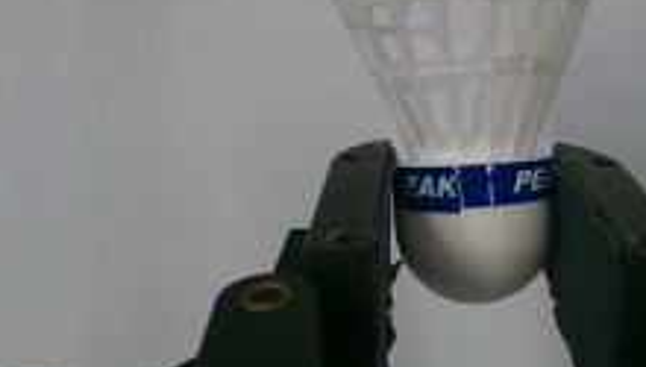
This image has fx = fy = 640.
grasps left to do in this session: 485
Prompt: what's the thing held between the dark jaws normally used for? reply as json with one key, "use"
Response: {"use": "playing badminton"}

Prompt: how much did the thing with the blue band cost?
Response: i can't tell what it cost from a photo.

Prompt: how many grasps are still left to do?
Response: there are 485 grasps left to do.

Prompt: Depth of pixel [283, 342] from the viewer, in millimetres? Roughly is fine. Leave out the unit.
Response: 63

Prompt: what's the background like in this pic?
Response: it's a plain, pale grey surface with nothing much on it.

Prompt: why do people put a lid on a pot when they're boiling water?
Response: it keeps the heat in so the water boils faster.

